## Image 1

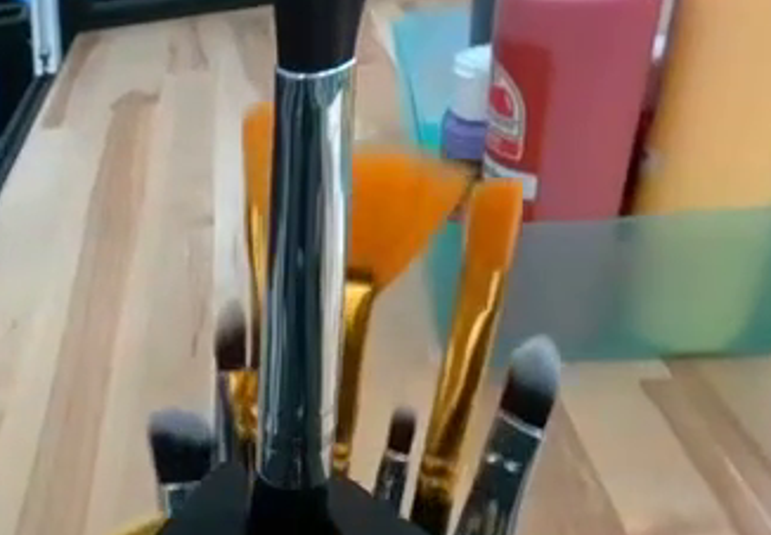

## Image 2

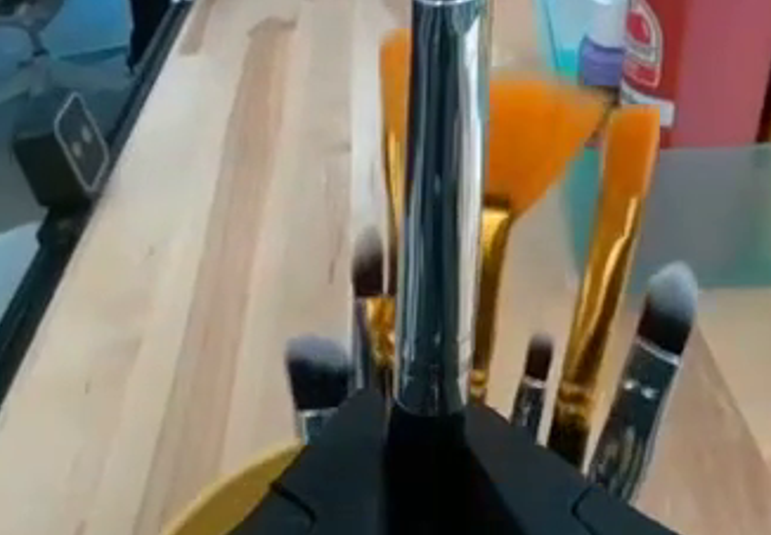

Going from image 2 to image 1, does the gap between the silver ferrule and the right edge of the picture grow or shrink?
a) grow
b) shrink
a) grow
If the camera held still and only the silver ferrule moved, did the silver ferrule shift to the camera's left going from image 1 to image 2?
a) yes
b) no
b) no
